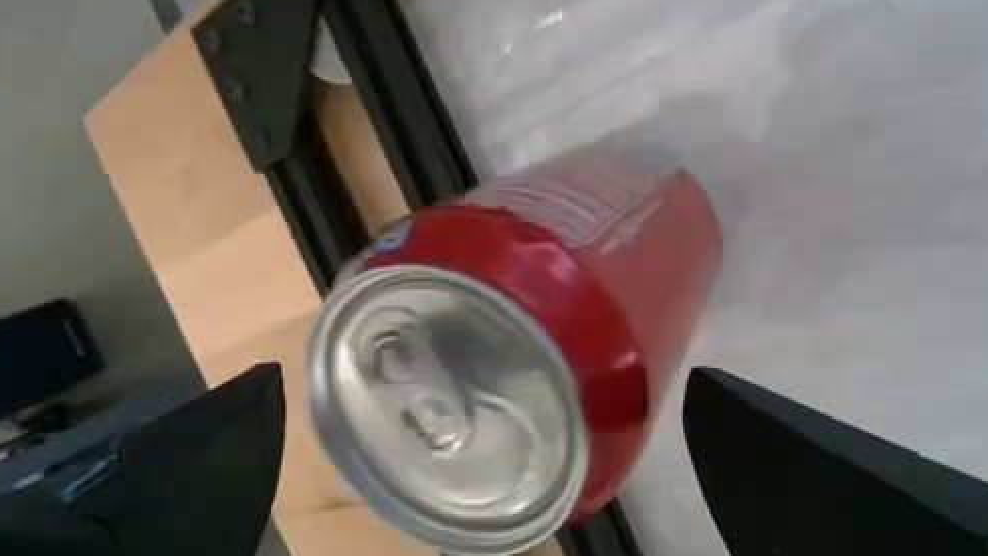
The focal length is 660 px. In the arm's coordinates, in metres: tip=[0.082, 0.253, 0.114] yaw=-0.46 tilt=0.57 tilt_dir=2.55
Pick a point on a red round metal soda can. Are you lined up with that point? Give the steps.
Red round metal soda can: pixel (512, 360)
Where the gripper would land: (466, 400)
Error right in the picture ≈ 0.008 m
Error up in the picture ≈ 0.008 m
Picture right, in the arm's axes = (cos(yaw), sin(yaw)) = (cos(-0.46), sin(-0.46)) = (0.896, -0.444)
Picture up, in the arm's axes = (-sin(yaw), cos(yaw)) = (0.444, 0.896)
Move = error right * picture right + error up * picture up = 0.008 * (0.896, -0.444) + 0.008 * (0.444, 0.896) = (0.011, 0.004) m
Target = tip + move = (0.082, 0.253) + (0.011, 0.004) = (0.093, 0.257) m
Distance to move = sqrt(0.011^2 + 0.004^2) = 0.012 m
Lined up (within 0.02 m)? 0.012 < 0.02, so yes
